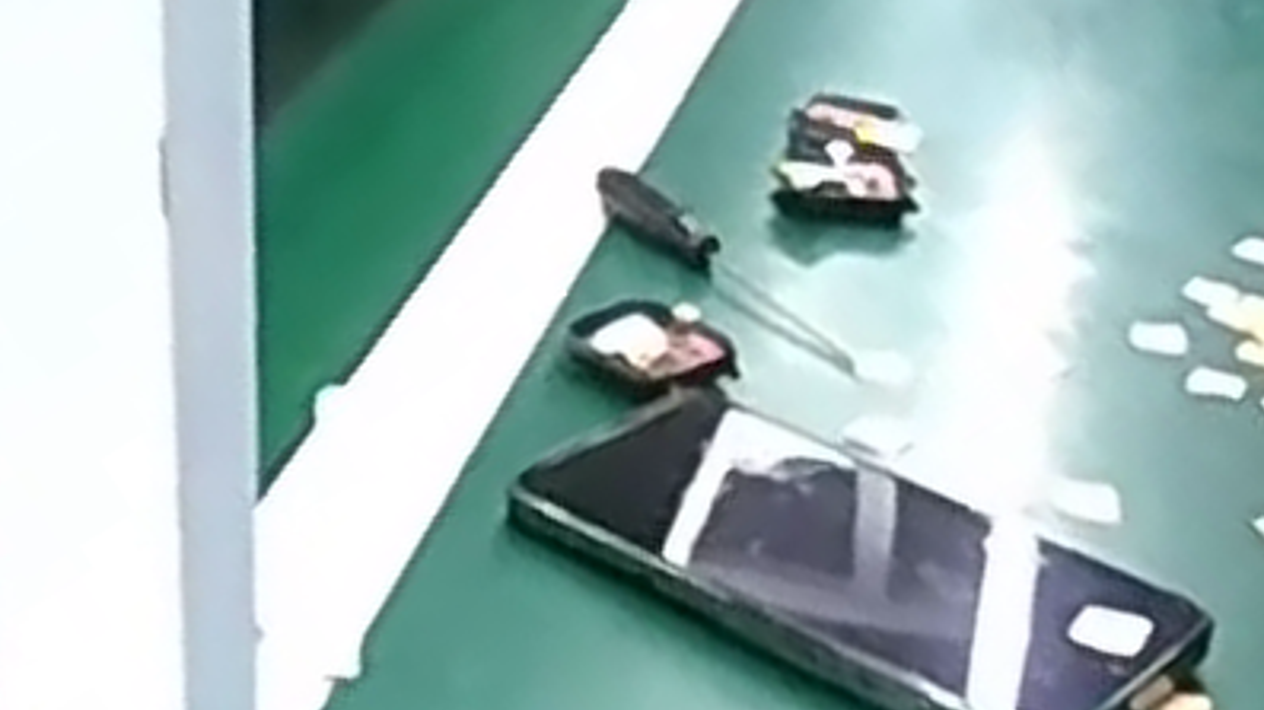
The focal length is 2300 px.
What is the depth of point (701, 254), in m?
0.716
